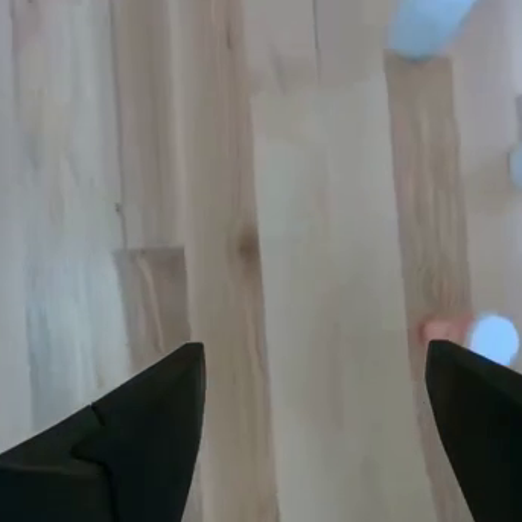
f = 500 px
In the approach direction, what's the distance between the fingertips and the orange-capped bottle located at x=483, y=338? Approximately 127 mm.
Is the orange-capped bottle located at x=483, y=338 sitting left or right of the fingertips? Right.
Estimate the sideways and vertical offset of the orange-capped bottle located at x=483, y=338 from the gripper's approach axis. 96 mm to the right and 57 mm down.
